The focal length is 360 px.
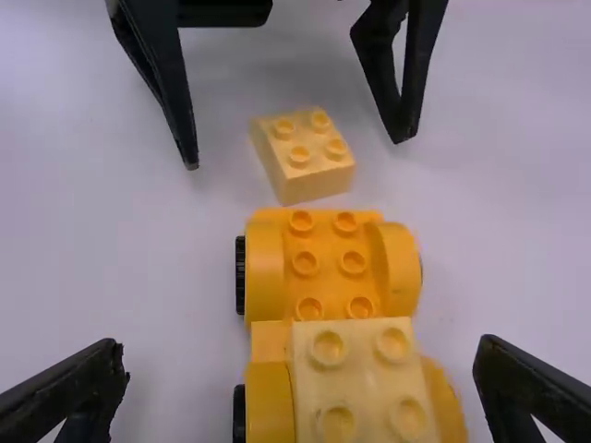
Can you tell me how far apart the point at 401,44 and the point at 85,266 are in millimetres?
230

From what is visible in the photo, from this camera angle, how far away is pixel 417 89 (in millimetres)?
159

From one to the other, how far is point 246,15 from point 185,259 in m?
0.121

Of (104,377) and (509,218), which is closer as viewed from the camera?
(104,377)

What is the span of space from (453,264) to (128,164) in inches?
5.85

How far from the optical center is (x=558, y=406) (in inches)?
2.57

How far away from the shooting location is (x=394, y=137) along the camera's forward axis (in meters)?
0.176

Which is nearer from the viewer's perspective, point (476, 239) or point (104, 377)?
point (104, 377)

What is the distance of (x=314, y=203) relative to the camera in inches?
6.33

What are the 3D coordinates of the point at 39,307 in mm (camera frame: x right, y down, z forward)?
(-88, 28, 123)

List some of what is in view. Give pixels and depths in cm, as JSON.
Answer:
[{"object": "wheeled orange-yellow plastic chassis", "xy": [330, 242], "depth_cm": 12.8}, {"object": "similar block", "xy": [362, 374], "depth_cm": 8.6}]

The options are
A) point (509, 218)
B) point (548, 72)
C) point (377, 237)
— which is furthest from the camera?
point (548, 72)

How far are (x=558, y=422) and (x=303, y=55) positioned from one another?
0.707ft

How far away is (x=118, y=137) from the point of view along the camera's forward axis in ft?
0.551

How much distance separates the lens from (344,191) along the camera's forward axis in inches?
6.53

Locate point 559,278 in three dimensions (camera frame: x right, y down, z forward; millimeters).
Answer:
(115, 23, 157)

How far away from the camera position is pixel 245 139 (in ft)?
0.583

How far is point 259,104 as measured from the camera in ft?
0.634
